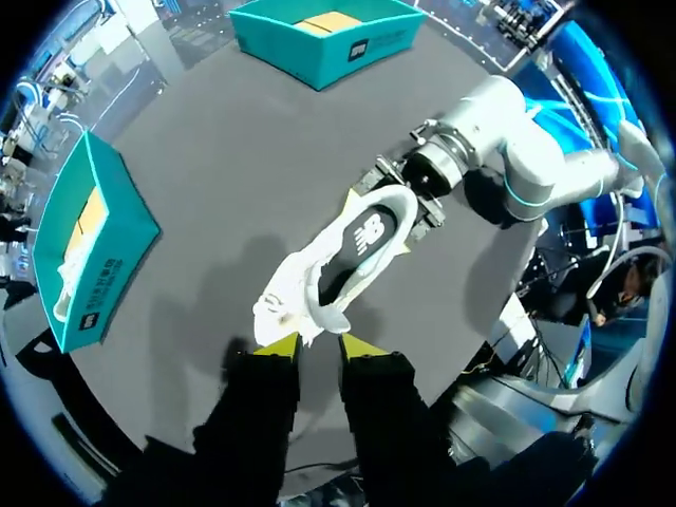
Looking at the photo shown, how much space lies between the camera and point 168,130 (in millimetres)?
339

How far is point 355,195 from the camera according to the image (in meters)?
0.308

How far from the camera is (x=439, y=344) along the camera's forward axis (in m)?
0.356

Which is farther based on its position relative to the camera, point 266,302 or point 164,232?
point 164,232

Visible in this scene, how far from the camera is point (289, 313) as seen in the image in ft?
0.954

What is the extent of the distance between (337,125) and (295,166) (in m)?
0.117

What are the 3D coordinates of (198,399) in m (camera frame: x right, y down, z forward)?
(-0.259, 0.286, 0.308)

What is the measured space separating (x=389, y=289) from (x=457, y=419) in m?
0.595

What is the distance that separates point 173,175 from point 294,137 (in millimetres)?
246

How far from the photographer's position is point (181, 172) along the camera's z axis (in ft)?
1.106

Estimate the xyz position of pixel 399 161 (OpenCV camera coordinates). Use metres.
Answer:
(0.126, -0.168, 0.373)

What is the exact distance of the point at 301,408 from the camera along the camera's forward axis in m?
0.326

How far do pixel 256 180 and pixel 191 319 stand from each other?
266mm

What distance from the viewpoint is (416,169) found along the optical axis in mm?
248

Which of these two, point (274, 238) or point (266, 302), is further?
point (274, 238)

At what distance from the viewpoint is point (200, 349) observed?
0.319 m

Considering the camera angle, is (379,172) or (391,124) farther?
(391,124)
